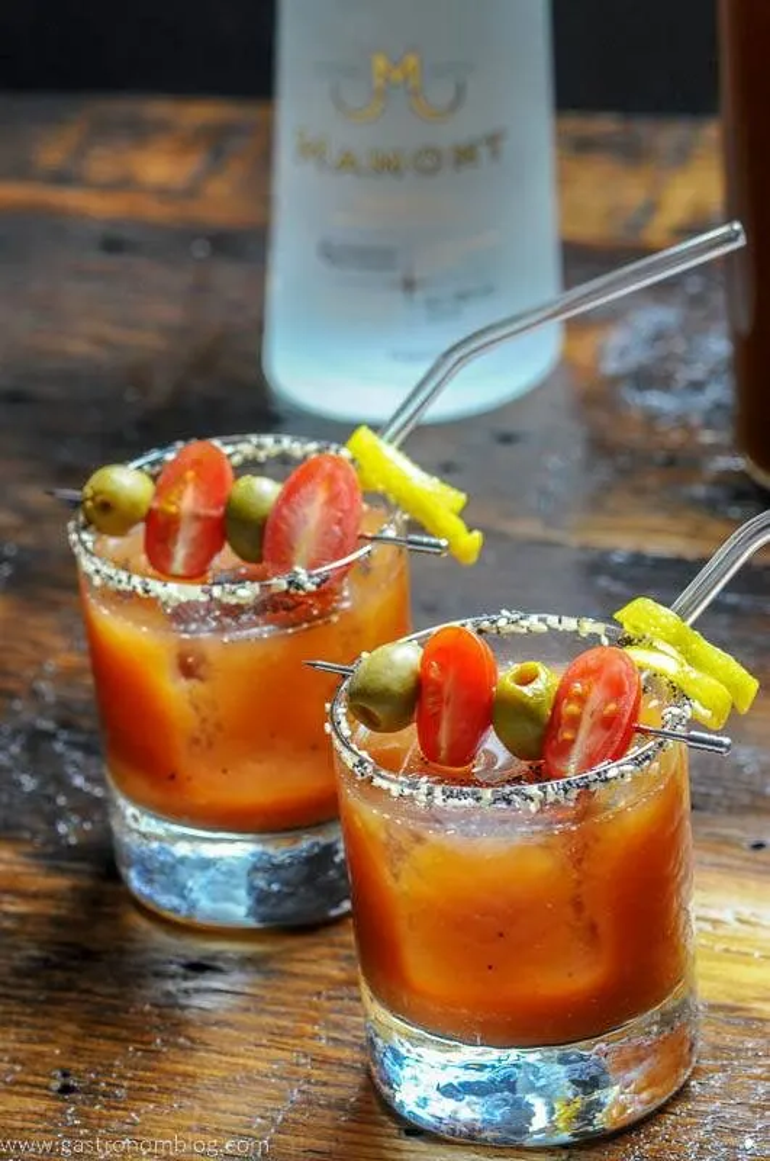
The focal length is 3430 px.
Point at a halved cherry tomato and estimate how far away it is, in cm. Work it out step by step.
Position in the image: (454, 695)
Endpoints: (448, 765), (461, 626)
Span in the image = sqrt((461 - 448)^2 + (765 - 626)^2) = 140 px
Real span: about 3.1 cm
Distance from the camera = focal length * real span / span in the image = 3430 * 3.1 / 140 = 76.0 cm
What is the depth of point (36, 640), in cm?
101.6
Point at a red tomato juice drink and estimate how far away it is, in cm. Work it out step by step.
Position in the image: (522, 917)
Endpoints: (505, 613), (535, 1144)
Span in the image = sqrt((535 - 505)^2 + (1144 - 613)^2) = 532 px
Real span: about 11.8 cm
Distance from the camera = focal length * real span / span in the image = 3430 * 11.8 / 532 = 76.1 cm
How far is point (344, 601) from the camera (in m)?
0.842
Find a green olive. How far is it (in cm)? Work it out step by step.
Position in the image: (524, 708)
Endpoints: (518, 756), (530, 662)
Span in the image = sqrt((530 - 518)^2 + (756 - 662)^2) = 95 px
Real span: about 2.1 cm
Distance from the camera = focal length * real span / span in the image = 3430 * 2.1 / 95 = 75.8 cm
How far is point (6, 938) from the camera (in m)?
0.874
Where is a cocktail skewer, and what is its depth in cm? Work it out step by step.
Position in the image: (650, 730)
Endpoints: (305, 663), (731, 745)
Span in the image = sqrt((731 - 305)^2 + (745 - 663)^2) = 434 px
Real span: about 9.4 cm
Distance from the camera = focal length * real span / span in the image = 3430 * 9.4 / 434 = 74.3 cm
